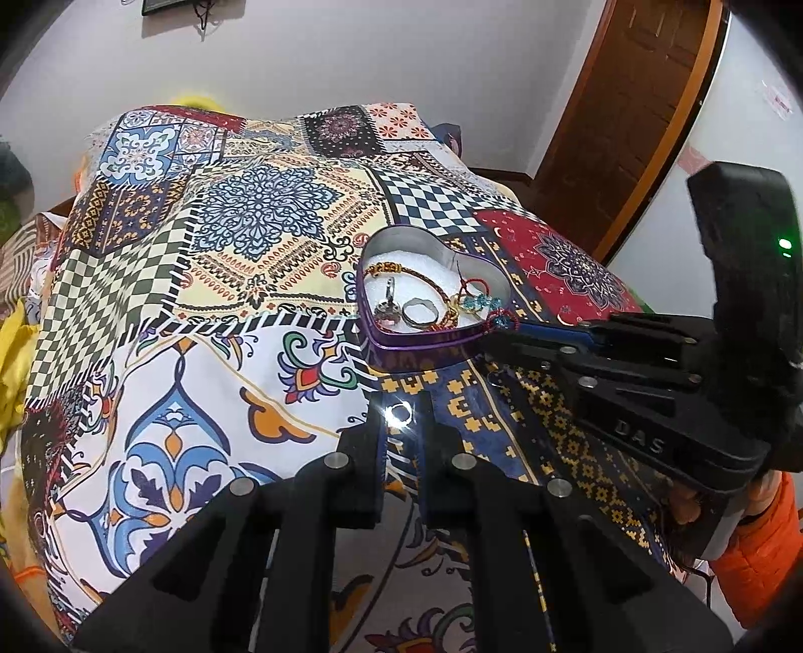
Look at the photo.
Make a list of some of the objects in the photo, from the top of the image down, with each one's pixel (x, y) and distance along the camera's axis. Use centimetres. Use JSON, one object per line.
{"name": "silver ring", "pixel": [387, 311], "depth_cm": 17.6}
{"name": "gold bracelet", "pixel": [449, 321], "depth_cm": 17.5}
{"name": "purple heart-shaped tin", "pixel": [387, 351], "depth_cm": 16.0}

